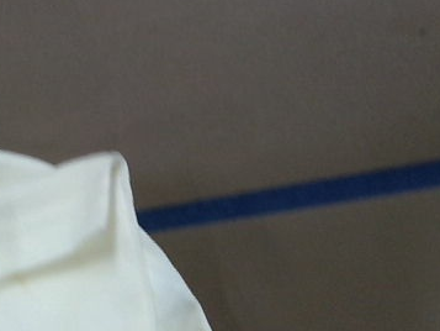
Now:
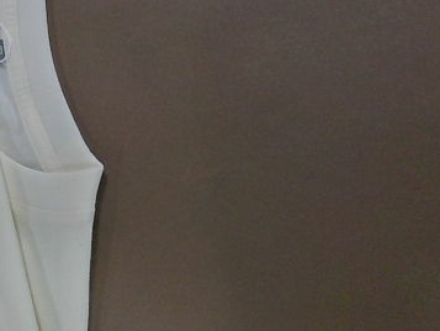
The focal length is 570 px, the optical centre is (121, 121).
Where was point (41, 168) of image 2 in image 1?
out of view
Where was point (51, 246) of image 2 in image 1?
out of view
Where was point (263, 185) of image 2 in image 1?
out of view
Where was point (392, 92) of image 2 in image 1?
out of view
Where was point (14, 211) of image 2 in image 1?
out of view
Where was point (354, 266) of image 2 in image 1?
out of view
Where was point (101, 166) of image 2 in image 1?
out of view
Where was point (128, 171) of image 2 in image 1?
out of view
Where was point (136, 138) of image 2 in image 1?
out of view
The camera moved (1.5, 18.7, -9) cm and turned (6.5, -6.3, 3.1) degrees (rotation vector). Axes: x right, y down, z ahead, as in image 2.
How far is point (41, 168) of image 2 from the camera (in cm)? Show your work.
In image 1: out of view, so can't triangulate
Depth ≈ 30.9 cm
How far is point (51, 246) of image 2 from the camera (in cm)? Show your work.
In image 1: out of view, so can't triangulate
Depth ≈ 30.0 cm
